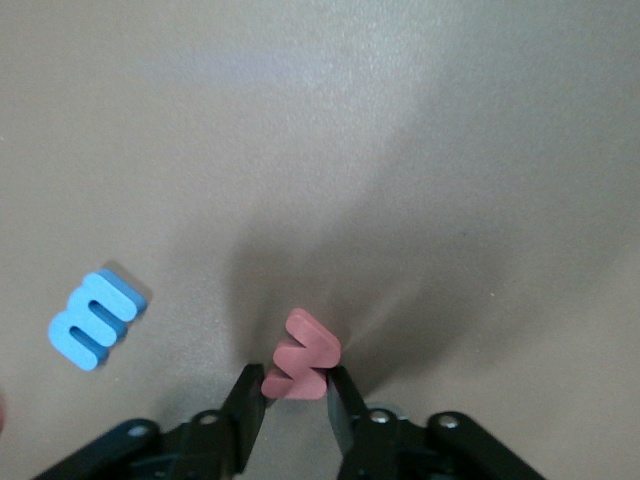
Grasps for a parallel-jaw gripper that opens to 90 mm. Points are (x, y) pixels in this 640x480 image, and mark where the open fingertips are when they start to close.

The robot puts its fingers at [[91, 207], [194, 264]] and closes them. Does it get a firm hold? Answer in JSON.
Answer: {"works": false, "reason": "misses"}

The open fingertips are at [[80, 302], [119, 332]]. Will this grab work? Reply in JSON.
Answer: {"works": false, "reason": "too_narrow"}

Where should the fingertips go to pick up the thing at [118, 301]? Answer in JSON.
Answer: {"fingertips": [[54, 279], [144, 355]]}

